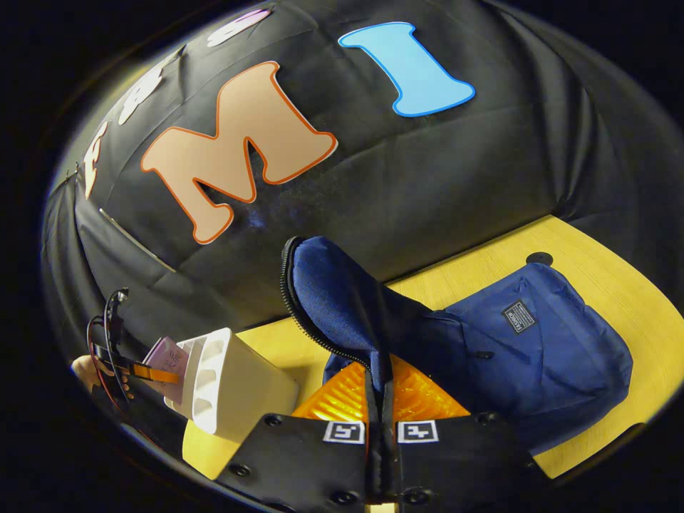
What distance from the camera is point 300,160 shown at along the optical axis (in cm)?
32.4

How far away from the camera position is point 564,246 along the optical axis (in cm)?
25.5

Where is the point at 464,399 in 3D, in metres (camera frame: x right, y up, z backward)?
(0.120, -0.171, -0.167)

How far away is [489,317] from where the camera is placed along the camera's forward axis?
0.238 m

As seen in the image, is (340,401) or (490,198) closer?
(340,401)

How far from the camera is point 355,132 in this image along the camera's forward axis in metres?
0.299

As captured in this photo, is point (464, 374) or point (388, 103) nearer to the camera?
point (464, 374)

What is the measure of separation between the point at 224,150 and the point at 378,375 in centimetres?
40.7

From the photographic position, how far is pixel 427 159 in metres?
0.312

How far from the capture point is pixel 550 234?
29.6cm

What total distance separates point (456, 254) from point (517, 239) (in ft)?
0.434

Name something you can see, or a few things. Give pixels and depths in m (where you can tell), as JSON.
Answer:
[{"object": "pink book", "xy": [165, 354]}, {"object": "yellow table", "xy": [610, 271]}, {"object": "bookshelf", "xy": [233, 385], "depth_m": 0.240}, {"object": "blue schoolbag", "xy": [539, 356], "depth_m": 0.154}]

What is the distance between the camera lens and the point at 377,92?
260 millimetres

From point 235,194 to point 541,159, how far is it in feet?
1.862

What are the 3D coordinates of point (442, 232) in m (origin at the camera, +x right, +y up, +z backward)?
(0.180, 0.050, -0.380)

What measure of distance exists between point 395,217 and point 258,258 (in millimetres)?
270

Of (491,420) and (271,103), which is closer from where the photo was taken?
(491,420)

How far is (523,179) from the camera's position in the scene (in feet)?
0.991
